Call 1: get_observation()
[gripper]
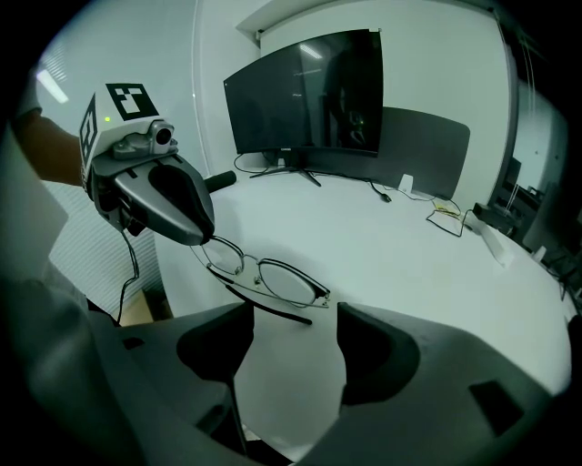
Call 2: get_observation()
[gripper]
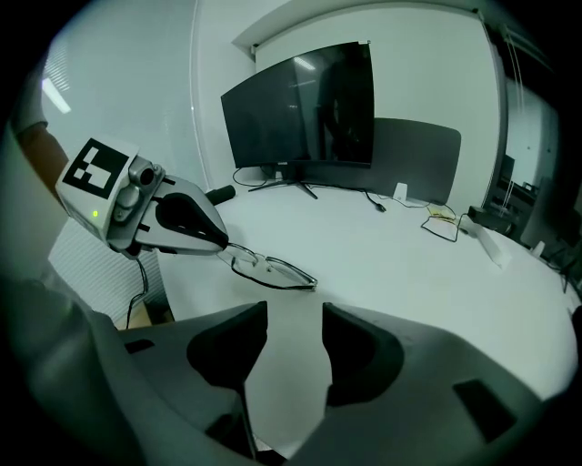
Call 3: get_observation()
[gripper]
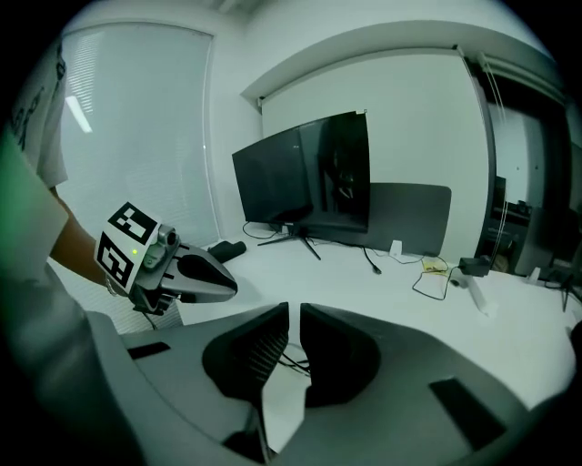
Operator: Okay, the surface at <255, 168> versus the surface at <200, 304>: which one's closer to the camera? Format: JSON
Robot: {"answer": "surface at <200, 304>"}
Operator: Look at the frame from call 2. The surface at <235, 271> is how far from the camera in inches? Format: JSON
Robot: {"answer_in": 8.1}
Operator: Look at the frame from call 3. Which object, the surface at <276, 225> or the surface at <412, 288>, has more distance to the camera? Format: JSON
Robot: {"answer": "surface at <276, 225>"}
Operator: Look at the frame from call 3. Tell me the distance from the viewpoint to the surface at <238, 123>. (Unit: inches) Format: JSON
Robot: {"answer_in": 31.6}
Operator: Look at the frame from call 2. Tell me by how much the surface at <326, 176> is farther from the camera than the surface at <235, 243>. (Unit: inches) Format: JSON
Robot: {"answer_in": 10.5}
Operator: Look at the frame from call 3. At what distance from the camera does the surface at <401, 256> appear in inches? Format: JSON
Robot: {"answer_in": 16.5}
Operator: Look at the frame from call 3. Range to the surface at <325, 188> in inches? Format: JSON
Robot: {"answer_in": 17.6}
